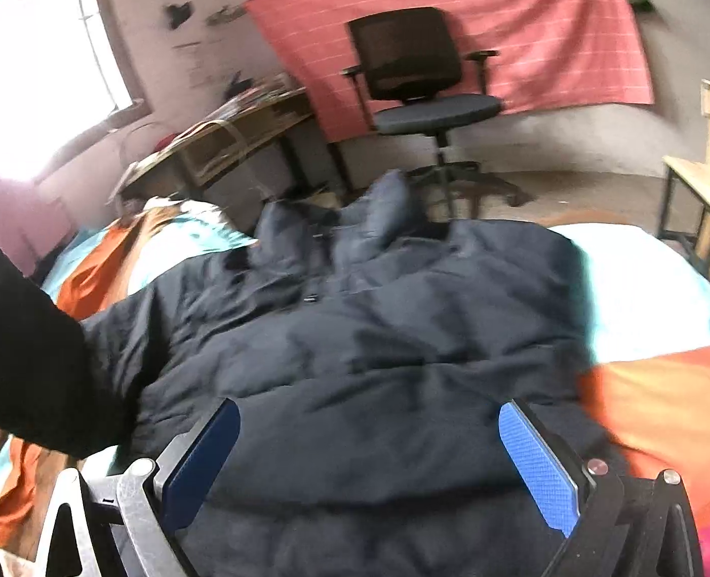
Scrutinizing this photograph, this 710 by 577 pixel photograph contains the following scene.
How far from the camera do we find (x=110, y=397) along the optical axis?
10.62 inches

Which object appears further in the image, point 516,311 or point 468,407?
point 516,311

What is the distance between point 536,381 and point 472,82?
4.709ft

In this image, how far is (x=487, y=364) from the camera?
8.01 inches

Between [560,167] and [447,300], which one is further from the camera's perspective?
[560,167]

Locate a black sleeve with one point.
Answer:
[25, 355]

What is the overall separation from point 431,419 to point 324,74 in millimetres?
1648

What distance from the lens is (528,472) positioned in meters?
0.074

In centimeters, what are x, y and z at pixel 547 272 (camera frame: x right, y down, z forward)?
(16.8, -1.7, 23.8)

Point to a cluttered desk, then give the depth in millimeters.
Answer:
(233, 132), 882 millimeters

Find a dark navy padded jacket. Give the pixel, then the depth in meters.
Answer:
[375, 324], 0.243 meters

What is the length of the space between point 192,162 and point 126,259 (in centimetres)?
36.6

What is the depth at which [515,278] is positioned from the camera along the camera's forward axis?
0.234 metres

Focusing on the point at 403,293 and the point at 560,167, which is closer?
the point at 403,293

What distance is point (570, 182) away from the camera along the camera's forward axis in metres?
1.240

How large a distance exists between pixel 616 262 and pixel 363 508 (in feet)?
1.068

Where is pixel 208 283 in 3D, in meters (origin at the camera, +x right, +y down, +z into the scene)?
(-0.192, -0.008, 0.381)

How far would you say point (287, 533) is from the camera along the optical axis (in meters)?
0.149

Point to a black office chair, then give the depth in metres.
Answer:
[425,76], 1.129 metres

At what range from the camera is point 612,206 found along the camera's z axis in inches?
39.99

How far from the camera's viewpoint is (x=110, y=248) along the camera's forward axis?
0.610 meters
